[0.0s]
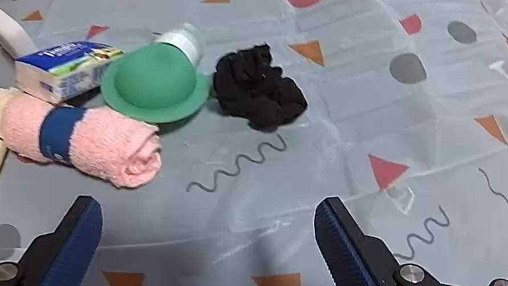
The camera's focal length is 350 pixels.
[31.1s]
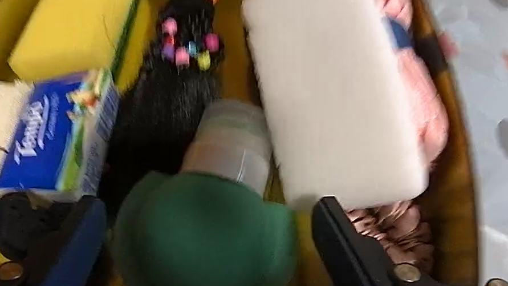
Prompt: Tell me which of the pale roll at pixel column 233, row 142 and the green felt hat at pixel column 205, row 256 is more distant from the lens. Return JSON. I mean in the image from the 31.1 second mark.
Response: {"estimate": "pale roll"}

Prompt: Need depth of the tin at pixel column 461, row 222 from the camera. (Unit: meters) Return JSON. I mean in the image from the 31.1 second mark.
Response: {"estimate_m": 0.097}

